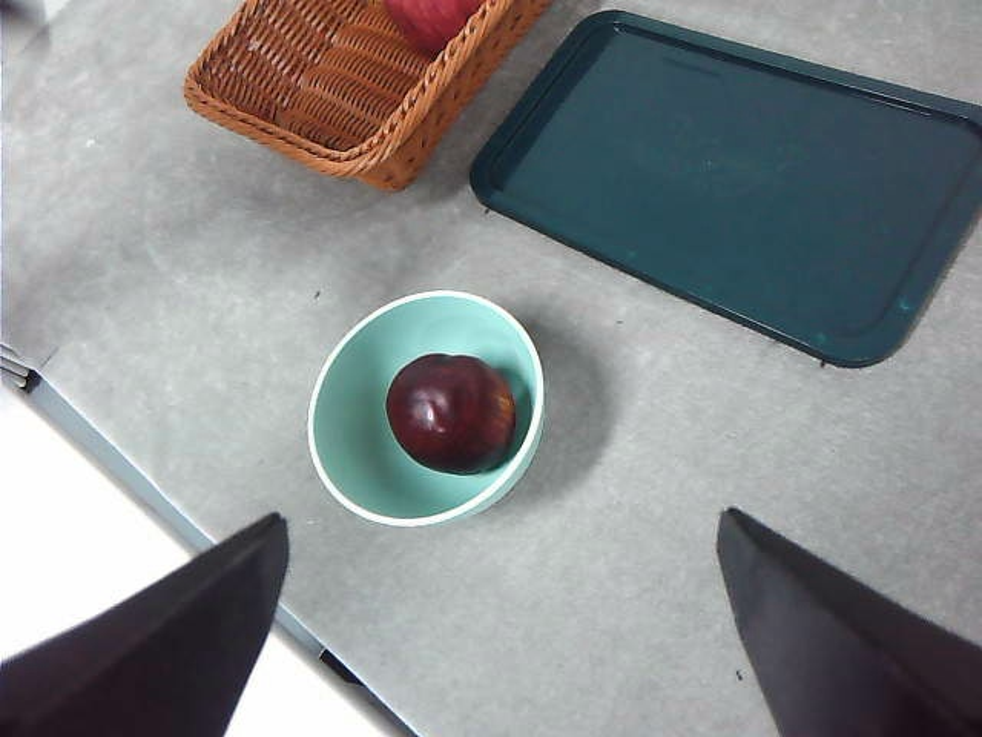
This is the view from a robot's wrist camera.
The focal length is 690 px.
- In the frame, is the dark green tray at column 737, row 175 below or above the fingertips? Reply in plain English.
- In the frame, the dark green tray at column 737, row 175 is above the fingertips.
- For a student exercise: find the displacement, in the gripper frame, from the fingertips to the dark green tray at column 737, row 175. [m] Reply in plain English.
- 0.132 meters to the right, 0.031 meters up and 0.299 meters forward in the gripper frame.
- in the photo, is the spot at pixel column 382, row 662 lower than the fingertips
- Yes.
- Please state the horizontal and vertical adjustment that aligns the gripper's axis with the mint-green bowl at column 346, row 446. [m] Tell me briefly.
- Go 0.080 meters to the left and 0.092 meters down.
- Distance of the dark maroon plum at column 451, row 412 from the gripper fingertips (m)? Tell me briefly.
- About 0.202 meters straight-line.
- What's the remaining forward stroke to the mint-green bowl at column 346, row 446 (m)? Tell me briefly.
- 0.207 meters in the pointing direction.
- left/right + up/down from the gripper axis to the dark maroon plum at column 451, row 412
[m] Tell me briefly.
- It's 0.025 meters to the left and 0.065 meters down.
